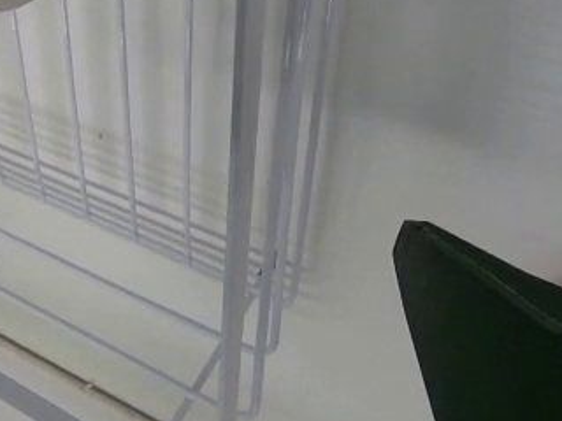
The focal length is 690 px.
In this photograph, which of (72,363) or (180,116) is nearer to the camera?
(180,116)

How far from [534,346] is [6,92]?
320 millimetres

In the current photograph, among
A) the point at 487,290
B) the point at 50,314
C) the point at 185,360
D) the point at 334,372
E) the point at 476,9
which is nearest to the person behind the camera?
the point at 487,290

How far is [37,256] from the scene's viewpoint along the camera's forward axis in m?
0.418

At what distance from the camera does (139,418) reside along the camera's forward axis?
1.516ft

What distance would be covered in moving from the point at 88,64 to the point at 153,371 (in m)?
0.190

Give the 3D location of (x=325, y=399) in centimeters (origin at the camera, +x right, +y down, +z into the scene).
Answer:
(2.1, 9.5, 36.6)

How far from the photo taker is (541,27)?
218mm

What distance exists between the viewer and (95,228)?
1.234 feet

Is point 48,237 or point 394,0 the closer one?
point 394,0

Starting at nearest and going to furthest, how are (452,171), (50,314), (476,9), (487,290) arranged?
(487,290), (476,9), (452,171), (50,314)

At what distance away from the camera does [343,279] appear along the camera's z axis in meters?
0.315

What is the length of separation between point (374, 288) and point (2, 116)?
21.6 cm

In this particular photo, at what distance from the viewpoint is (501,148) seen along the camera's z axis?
0.247 metres

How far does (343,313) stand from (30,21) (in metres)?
0.201

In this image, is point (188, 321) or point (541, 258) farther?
point (188, 321)

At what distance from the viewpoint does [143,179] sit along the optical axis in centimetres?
33.8

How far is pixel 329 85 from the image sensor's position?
263 millimetres

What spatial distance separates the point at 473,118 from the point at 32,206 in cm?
25.9

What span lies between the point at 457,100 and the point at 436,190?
3.8 cm

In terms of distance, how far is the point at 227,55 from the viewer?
0.901ft

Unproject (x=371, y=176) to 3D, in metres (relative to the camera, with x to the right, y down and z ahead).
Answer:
(0.035, -0.014, 0.278)

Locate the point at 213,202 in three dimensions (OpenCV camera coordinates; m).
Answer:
(-0.032, -0.004, 0.325)
